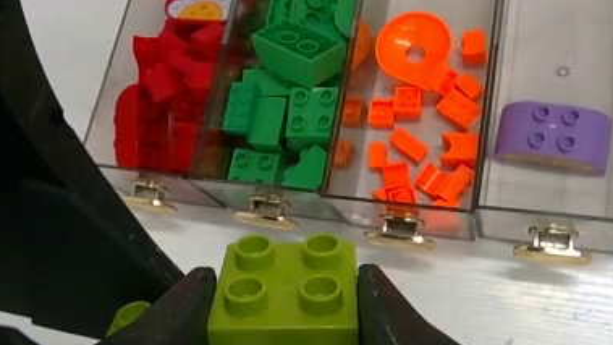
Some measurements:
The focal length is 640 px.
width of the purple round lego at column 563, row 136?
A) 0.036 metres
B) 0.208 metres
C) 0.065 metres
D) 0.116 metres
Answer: A
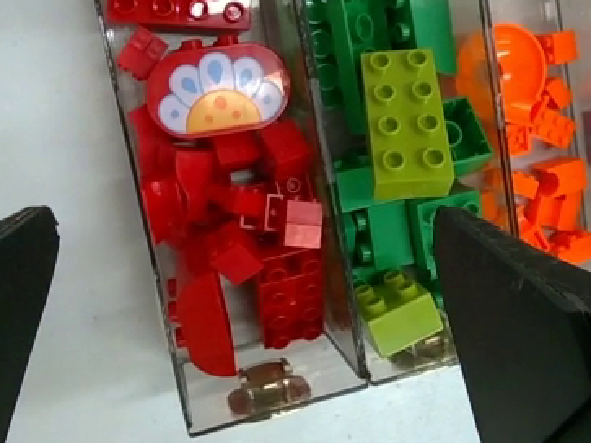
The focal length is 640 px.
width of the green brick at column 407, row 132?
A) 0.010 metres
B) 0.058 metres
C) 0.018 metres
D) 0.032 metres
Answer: D
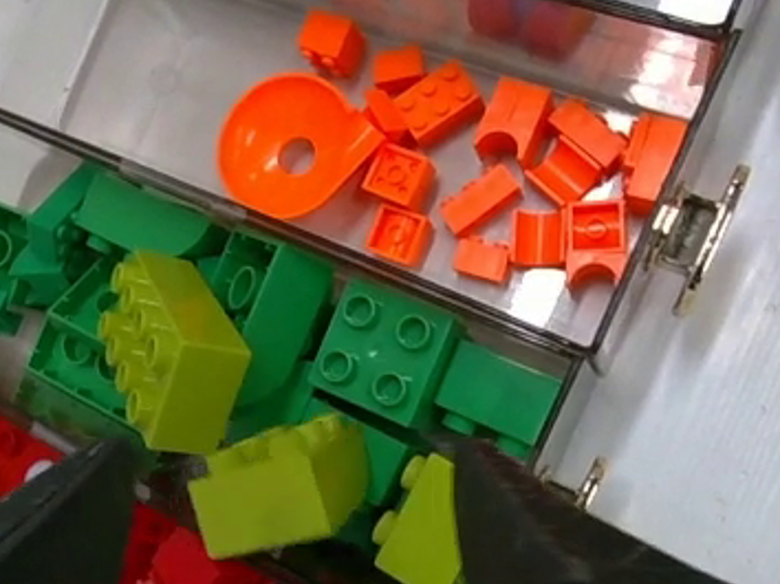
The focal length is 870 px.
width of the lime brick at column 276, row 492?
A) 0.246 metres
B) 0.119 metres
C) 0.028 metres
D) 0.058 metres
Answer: C
